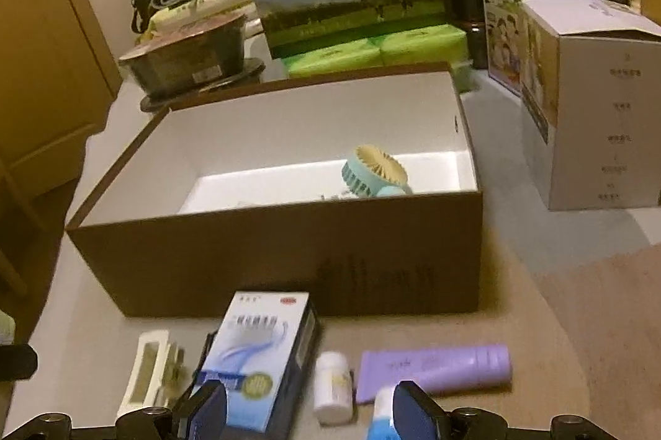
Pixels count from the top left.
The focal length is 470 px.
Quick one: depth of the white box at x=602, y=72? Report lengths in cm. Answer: 30.5 cm
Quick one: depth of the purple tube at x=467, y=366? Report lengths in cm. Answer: 29.9 cm
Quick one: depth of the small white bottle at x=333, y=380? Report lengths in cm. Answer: 31.6 cm
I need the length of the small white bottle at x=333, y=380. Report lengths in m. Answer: 0.053 m
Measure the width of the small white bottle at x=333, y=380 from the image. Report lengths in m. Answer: 0.027 m
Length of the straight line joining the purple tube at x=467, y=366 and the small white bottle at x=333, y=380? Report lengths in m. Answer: 0.093 m
